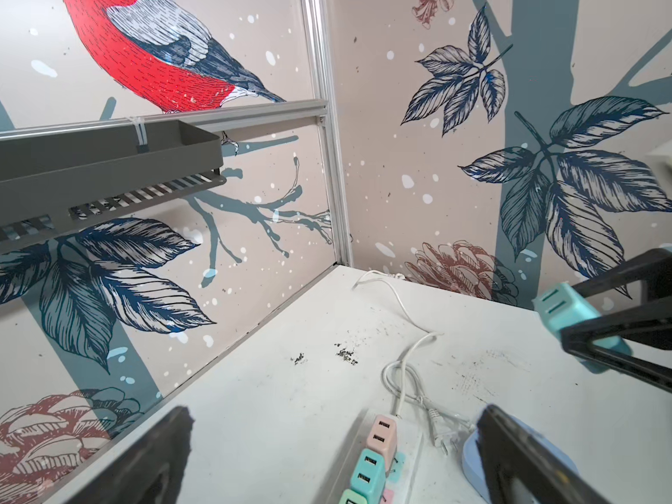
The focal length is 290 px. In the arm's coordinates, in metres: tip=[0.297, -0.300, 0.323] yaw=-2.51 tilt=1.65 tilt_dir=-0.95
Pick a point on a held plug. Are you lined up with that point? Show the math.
Held plug: pixel (565, 309)
Where the gripper would land if lowered vertically: below the picture
Offset right in the picture: about 0.149 m
Offset up in the picture: about 0.092 m
Picture right, in the arm's axes = (cos(yaw), sin(yaw)) = (cos(-2.51), sin(-2.51)) = (-0.807, -0.590)
Picture up, in the arm's axes = (-sin(yaw), cos(yaw)) = (0.590, -0.807)
Move = offset right * picture right + offset up * picture up = 0.149 * (-0.807, -0.590) + 0.092 * (0.590, -0.807) = (-0.066, -0.162) m
Goal = tip + move = (0.297, -0.300) + (-0.066, -0.162) = (0.231, -0.462) m
Length of the move = sqrt((-0.066)^2 + (-0.162)^2) = 0.175 m
Lined up (within 0.02 m)? 0.175 >= 0.02, so no
